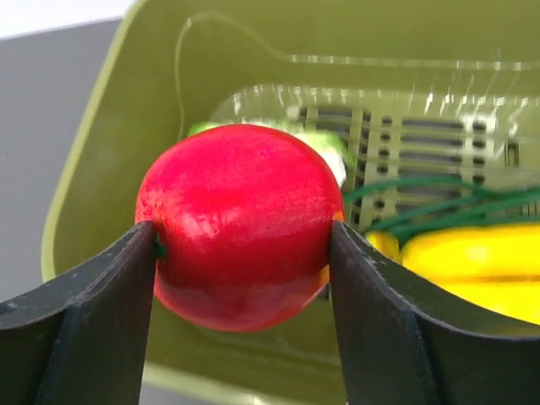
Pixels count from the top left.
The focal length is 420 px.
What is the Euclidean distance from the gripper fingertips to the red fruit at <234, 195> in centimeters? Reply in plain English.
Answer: Straight-line range from the fingertips to the red fruit at <234, 195>: 2.4 cm.
